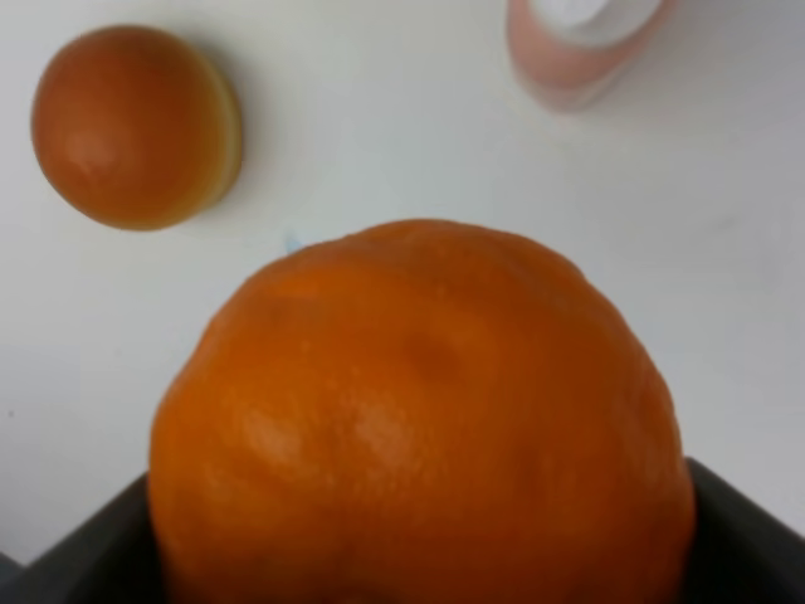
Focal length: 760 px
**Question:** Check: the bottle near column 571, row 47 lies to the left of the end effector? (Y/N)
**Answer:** N

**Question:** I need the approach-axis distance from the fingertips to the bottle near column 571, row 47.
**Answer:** ~0.083 m

